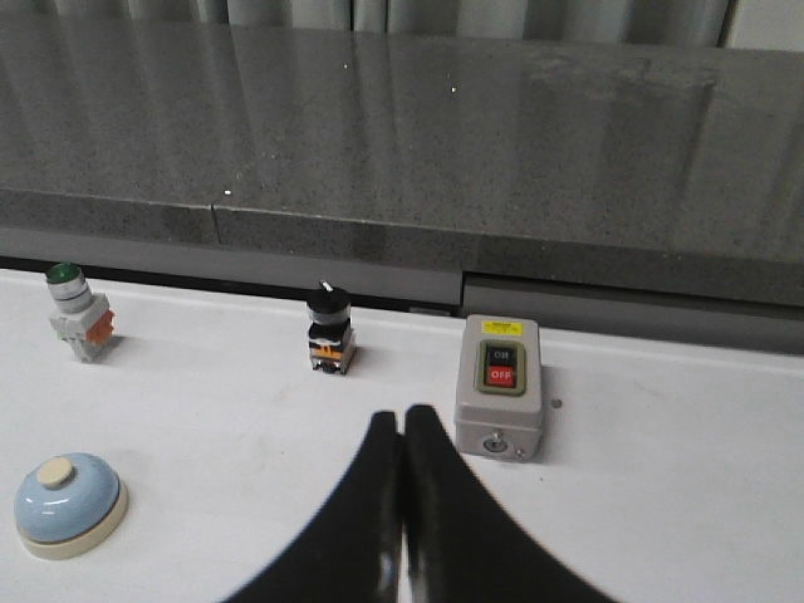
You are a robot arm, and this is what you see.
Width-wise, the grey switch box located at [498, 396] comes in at 5.6 centimeters.
